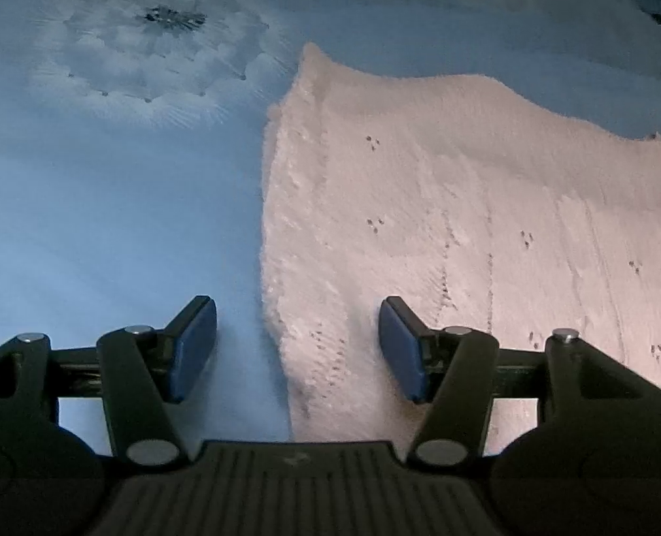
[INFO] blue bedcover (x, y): 6,189
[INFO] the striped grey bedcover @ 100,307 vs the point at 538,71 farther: Not in this picture
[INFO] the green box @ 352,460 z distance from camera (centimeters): Not in this picture
